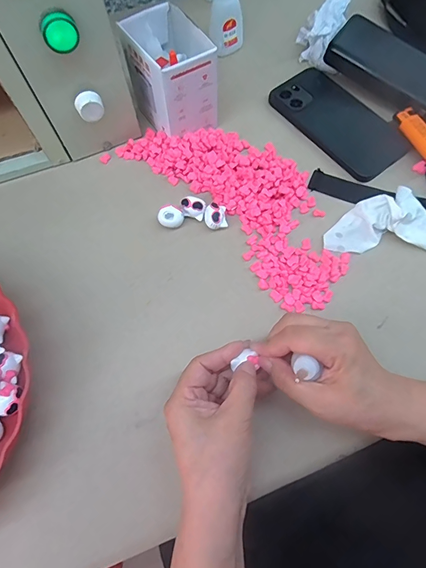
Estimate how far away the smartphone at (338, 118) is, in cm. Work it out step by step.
Opposite edges: (290, 78), (391, 165)
Actual size parallel to the image plane ≈ 15.6 cm
Apparent size = √((391 − 290)² + (165 − 78)²) = 133 px
Focal length ≈ 370 px
Depth = focal length × actual size ÷ apparent size = 370 × 15.6 ÷ 133 = 43.4 cm
